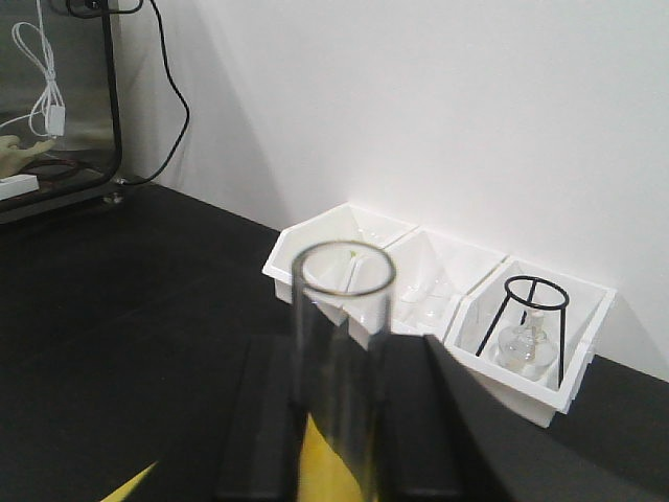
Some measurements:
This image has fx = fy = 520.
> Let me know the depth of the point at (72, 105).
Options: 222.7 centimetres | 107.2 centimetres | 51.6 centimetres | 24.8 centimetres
107.2 centimetres
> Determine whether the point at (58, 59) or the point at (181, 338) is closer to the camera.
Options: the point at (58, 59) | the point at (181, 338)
the point at (181, 338)
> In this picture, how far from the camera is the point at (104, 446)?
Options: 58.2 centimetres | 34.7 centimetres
58.2 centimetres
